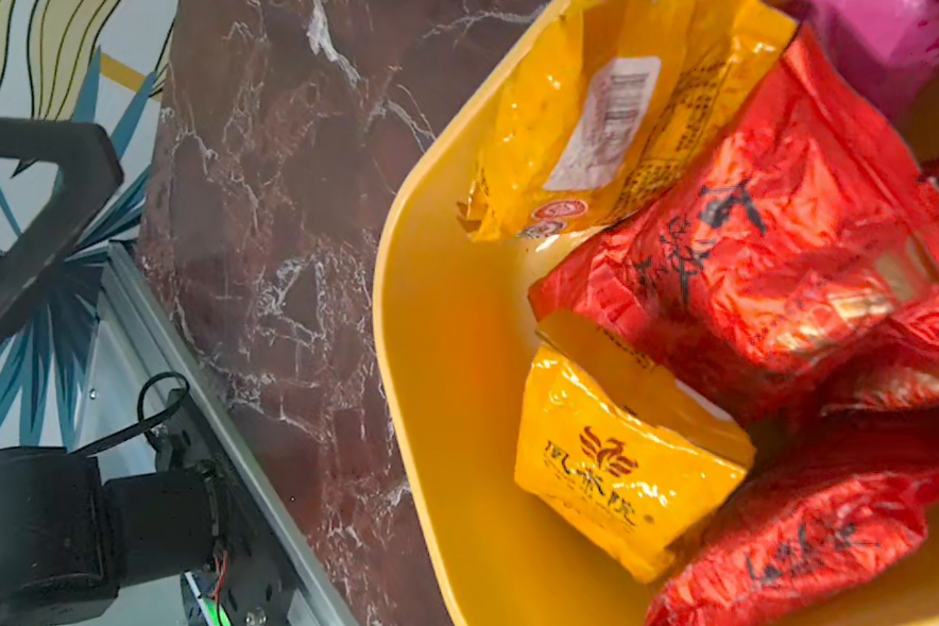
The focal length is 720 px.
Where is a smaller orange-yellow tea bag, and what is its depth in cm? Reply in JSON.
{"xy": [634, 454], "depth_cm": 17.2}
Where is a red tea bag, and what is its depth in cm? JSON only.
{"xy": [804, 233], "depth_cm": 15.5}
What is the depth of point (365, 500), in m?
0.378
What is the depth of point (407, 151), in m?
0.353
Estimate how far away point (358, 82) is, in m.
0.383
